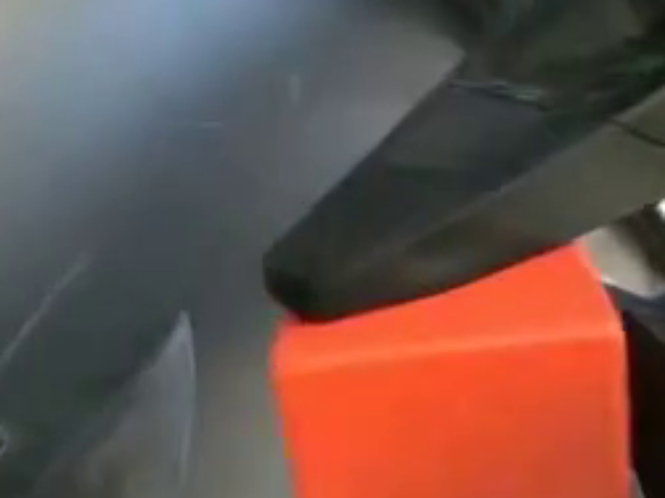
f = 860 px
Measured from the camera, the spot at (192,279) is 10 inches away.
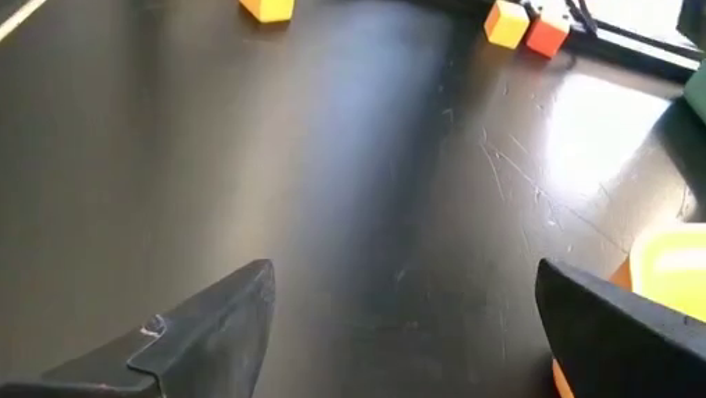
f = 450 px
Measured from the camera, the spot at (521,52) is 18 inches away.
